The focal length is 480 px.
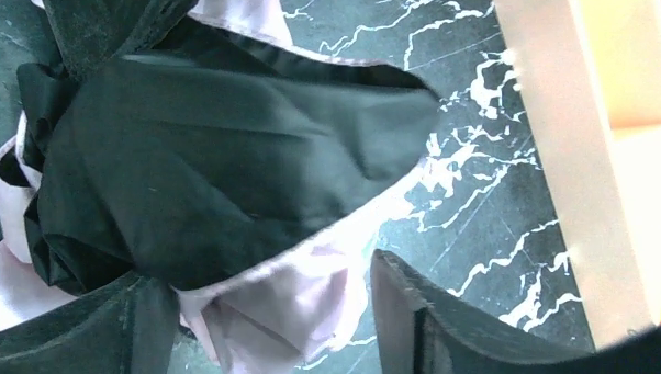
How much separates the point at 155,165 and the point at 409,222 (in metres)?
0.160

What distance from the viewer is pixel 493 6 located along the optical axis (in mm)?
269

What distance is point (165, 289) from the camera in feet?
0.404

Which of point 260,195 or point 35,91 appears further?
point 35,91

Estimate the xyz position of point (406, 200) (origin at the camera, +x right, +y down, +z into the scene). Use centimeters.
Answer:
(3.7, 0.7, 23.8)

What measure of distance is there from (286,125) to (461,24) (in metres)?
0.201

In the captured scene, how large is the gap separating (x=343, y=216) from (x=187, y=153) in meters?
0.034

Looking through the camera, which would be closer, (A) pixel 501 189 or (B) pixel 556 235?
(A) pixel 501 189

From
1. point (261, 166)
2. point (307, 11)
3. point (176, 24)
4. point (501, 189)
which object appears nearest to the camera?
point (261, 166)

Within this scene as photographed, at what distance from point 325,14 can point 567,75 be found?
13.1 cm

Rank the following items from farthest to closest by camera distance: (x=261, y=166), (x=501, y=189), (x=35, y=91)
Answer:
(x=501, y=189)
(x=35, y=91)
(x=261, y=166)

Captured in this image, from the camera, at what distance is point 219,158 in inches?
3.67

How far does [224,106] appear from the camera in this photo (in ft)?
0.297

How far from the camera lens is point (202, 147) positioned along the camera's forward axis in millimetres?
94

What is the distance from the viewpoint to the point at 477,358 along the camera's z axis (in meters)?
0.066

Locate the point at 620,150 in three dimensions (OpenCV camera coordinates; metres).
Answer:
(0.160, -0.020, 0.273)

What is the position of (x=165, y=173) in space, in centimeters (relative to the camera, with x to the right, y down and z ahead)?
(-3.5, -0.3, 9.8)

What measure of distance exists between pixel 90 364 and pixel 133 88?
5.5 cm

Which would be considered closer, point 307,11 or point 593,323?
point 307,11

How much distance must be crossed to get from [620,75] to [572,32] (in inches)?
1.58

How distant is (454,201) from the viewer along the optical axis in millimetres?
254

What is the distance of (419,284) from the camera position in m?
0.110

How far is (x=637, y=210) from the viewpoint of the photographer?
0.299 m
